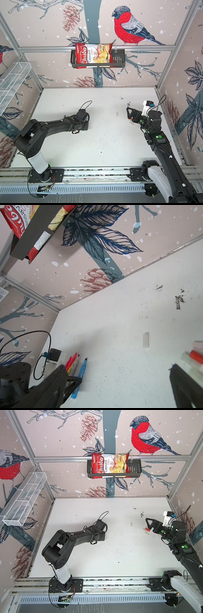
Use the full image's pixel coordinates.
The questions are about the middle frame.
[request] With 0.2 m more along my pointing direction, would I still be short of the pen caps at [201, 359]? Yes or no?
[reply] No.
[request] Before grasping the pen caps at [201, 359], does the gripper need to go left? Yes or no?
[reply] No.
